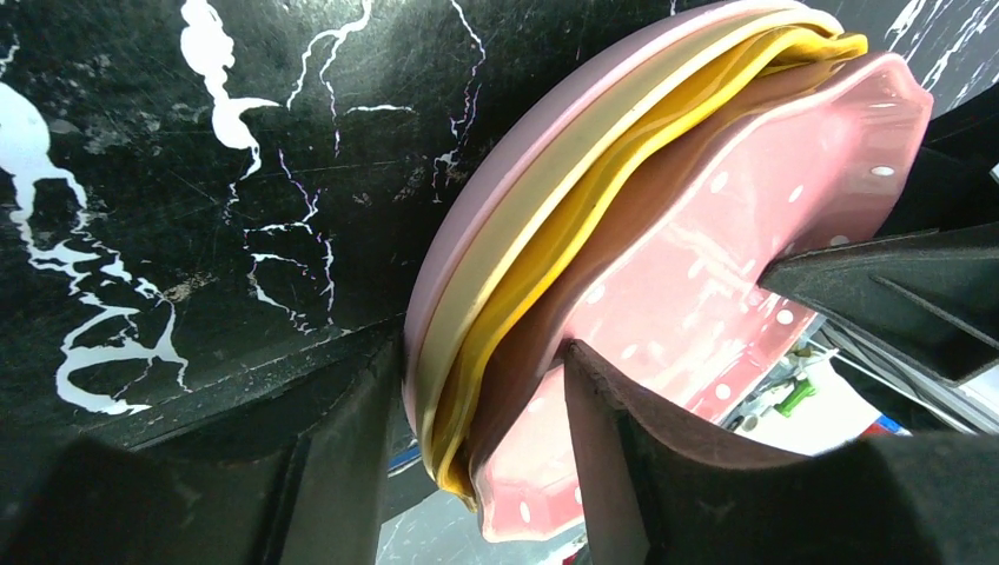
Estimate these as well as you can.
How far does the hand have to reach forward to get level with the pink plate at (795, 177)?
5.1 cm
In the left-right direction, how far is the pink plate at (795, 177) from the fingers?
right 10.2 cm
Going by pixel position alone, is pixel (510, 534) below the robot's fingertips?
yes
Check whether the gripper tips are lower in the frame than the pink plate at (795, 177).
yes
